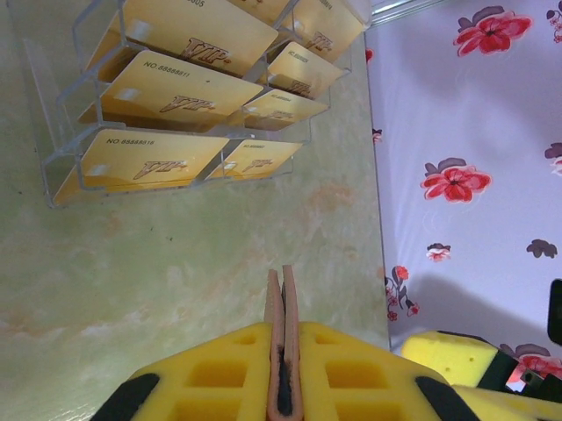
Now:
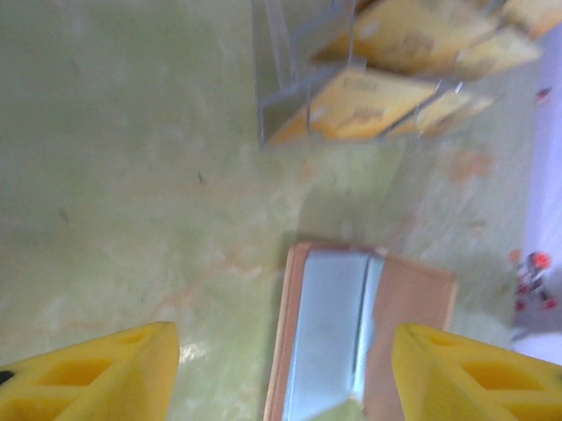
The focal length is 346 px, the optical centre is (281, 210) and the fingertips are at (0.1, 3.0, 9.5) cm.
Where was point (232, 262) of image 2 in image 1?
[18, 328]
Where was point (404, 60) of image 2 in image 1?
[188, 114]
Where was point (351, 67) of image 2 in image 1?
[107, 126]
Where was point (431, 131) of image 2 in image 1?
[255, 172]
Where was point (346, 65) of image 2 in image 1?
[99, 124]
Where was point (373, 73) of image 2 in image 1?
[137, 129]
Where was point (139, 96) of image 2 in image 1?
out of view
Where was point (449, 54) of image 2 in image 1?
[235, 108]
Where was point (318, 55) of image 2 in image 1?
[82, 117]
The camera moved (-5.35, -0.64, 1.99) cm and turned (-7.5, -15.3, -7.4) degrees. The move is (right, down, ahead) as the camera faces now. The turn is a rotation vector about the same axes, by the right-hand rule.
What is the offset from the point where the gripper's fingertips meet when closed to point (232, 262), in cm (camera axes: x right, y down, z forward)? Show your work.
In image 1: (18, 328)
Lens distortion: small
With the camera's turn undone = (18, 328) rotated by (7.5, 15.3, 7.4) degrees = (139, 243)
Disparity in x = 139 - 232 = -93 px
Pixels from centre = 139 - 281 = -142 px
Depth = (focal length × move right - pixels from centre × move ahead) / disparity = (346 × (-5.35) - (-142) × 1.99) / (-93) = (-1851.1 - (-282.58)) / (-93) = -1568.52 / (-93) = 16.9 cm
Right of the camera = (x - centre x) × depth / focal length = (232 - 281) × 16.9 / 346 = -2.4 cm
Down from the camera = (y - centre y) × depth / focal length = (262 - 210) × 16.9 / 346 = 2.5 cm
Offset = (right, down, depth) - fingertips = (-2.4, 2.5, 16.9) - (0.1, 3.0, 9.5) = (-2.5, -0.5, 7.4) cm
Is that point where the fingertips would close? no
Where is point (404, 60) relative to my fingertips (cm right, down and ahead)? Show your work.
In image 1: (188, 114)
Lens distortion: small
With the camera's turn undone = (188, 114) rotated by (7.5, 15.3, 7.4) degrees = (297, 61)
Disparity in x = 297 - 404 = -107 px
Pixels from centre = 297 - 281 = 16 px
Depth = (focal length × move right - pixels from centre × move ahead) / disparity = (346 × (-5.35) - 16 × 1.99) / (-107) = (-1851.1 - 31.84) / (-107) = -1882.94 / (-107) = 17.6 cm
Right of the camera = (x - centre x) × depth / focal length = (404 - 281) × 17.6 / 346 = 6.3 cm
Down from the camera = (y - centre y) × depth / focal length = (60 - 210) × 17.6 / 346 = -7.6 cm
Offset = (right, down, depth) - fingertips = (6.3, -7.6, 17.6) - (0.1, 3.0, 9.5) = (6.2, -10.6, 8.1) cm
Is that point where the fingertips would close? no
